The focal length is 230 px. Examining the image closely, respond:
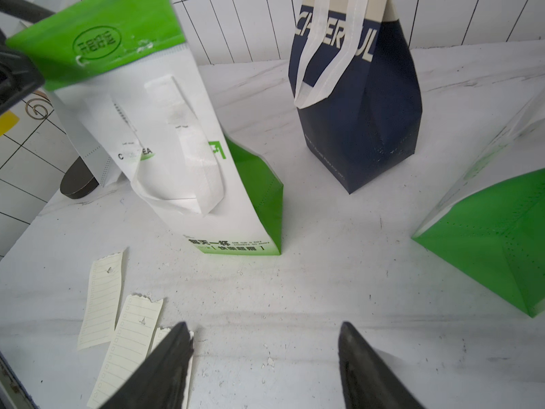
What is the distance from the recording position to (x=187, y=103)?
15.0cm

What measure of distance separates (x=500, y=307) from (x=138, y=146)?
350 millimetres

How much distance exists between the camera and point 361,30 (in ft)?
0.628

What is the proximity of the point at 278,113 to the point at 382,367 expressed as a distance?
42.4 cm

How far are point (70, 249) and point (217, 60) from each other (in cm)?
53.6

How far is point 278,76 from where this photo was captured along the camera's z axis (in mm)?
491

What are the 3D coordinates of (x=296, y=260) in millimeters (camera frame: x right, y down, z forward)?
(30, 67, 296)

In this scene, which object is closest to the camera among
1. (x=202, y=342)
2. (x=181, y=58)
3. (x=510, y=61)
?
(x=181, y=58)

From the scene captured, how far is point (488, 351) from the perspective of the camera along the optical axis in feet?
0.688

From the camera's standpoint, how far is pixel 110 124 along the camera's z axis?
0.545 ft

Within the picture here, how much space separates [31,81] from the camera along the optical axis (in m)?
0.128

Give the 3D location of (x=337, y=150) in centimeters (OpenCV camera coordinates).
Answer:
(7.5, -5.9, 27.0)

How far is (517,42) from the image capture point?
0.355m

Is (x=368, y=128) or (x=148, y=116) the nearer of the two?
(x=148, y=116)

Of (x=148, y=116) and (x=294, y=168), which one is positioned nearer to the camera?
(x=148, y=116)

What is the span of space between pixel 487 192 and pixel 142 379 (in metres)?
0.211

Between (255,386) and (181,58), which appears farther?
(255,386)

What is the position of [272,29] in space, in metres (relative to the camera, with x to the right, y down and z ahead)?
(0.000, -0.351, 0.492)

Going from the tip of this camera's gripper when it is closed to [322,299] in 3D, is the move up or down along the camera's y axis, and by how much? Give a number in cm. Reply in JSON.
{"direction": "down", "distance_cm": 5.2}

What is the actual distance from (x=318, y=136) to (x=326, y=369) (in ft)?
0.813

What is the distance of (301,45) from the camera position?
262 millimetres

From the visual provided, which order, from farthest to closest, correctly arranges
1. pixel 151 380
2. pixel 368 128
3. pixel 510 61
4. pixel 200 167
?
pixel 510 61 > pixel 368 128 > pixel 200 167 > pixel 151 380

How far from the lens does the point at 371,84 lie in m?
0.208

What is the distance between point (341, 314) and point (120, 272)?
0.345 metres

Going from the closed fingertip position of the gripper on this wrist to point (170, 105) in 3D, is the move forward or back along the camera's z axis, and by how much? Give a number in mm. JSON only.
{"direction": "forward", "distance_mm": 56}

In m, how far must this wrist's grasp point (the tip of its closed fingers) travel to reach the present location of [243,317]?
0.206

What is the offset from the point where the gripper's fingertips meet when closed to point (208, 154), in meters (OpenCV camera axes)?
(-0.047, -0.087, 0.083)
